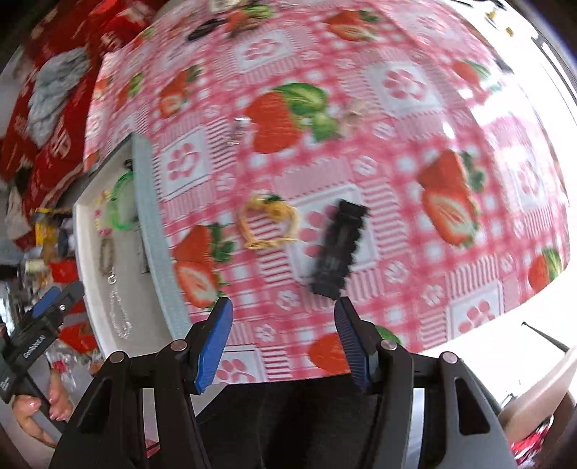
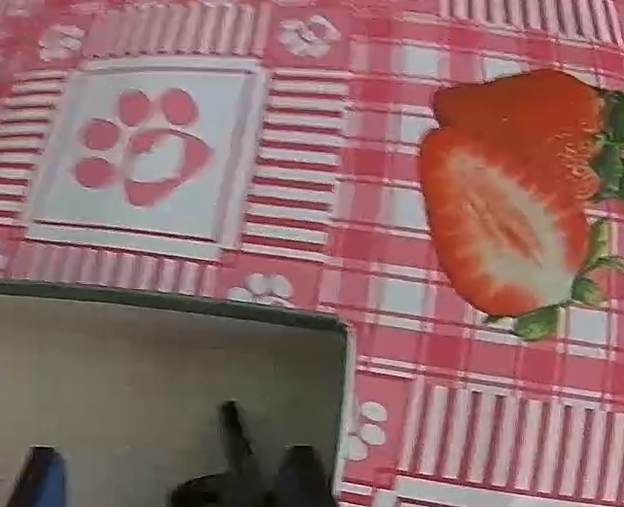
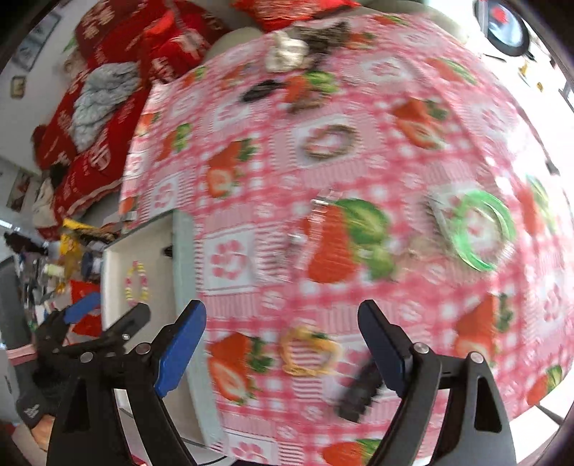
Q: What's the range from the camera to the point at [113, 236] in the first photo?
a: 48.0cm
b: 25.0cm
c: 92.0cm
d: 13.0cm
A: b
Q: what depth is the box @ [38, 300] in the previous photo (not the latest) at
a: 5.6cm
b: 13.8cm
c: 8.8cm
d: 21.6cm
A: b
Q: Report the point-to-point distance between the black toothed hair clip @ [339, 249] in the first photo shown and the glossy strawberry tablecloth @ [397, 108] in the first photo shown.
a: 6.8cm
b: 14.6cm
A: b
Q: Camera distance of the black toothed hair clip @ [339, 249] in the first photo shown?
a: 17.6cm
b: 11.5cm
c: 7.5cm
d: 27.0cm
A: a
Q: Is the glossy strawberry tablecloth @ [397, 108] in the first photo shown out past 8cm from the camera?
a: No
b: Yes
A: b
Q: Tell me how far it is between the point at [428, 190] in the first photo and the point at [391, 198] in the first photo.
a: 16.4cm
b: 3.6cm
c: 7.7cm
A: b
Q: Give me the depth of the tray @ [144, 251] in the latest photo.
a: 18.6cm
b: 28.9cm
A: b
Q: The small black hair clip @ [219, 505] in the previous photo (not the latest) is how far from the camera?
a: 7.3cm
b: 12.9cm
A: b
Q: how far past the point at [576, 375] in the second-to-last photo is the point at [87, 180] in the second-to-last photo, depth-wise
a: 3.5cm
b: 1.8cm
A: a
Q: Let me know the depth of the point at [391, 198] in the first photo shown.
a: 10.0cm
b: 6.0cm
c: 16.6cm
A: c
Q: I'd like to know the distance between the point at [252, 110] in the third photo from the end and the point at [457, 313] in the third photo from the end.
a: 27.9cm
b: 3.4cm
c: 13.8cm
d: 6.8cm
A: a
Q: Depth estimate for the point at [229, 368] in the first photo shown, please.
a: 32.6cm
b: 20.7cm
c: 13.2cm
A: b
